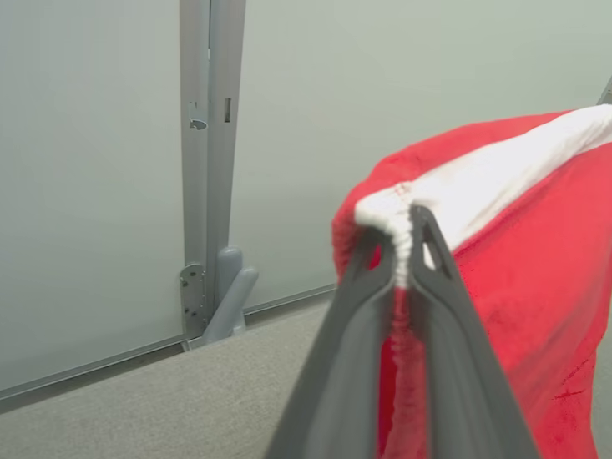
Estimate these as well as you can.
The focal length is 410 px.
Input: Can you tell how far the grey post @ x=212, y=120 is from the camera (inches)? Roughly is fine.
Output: I'd say 20 inches.
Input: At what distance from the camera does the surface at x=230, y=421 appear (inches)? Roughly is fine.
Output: Its depth is about 14 inches.
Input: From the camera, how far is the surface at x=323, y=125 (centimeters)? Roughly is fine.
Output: It's about 58 centimeters away.
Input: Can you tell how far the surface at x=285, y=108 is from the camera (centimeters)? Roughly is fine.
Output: Somewhere near 54 centimeters.
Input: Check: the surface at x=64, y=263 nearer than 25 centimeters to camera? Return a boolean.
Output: false
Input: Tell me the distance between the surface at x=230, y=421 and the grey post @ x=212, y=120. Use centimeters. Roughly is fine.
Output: Approximately 33 centimeters.
